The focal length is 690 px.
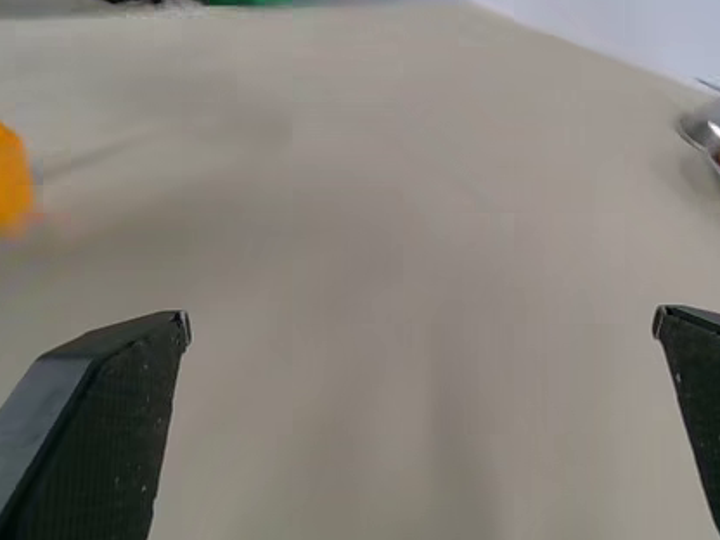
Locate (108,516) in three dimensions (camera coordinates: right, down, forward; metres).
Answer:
(-0.027, 0.026, 0.073)

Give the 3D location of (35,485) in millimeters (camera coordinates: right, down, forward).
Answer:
(-28, 19, 60)

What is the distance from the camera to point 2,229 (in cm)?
38.3

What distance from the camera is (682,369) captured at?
0.094 metres

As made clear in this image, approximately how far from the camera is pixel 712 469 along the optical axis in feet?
0.277

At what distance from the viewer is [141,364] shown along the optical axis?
0.283ft

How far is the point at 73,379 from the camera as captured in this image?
0.072 m

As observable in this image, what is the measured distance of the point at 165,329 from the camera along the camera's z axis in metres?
0.098

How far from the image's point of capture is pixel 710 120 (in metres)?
0.581

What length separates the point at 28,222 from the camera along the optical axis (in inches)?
15.30

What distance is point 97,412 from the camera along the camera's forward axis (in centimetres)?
7.2
